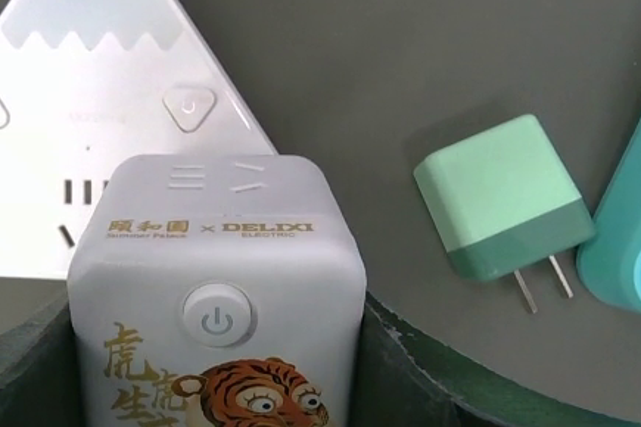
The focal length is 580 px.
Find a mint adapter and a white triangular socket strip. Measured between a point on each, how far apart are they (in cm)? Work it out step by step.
Mint adapter: at (497, 217), depth ≈ 17.8 cm
White triangular socket strip: at (67, 136), depth ≈ 17.6 cm
Offset across the image ≈ 13.5 cm
Depth offset = 17.8 - 17.6 = 0.2 cm
Straight-line distance = √(offset across the image² + depth offset²) = √(13.5² + 0.2²) = 13.5 cm
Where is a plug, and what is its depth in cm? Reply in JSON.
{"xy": [217, 312], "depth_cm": 10.8}
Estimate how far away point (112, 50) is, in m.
0.177
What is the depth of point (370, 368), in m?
0.108
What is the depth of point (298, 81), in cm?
21.3
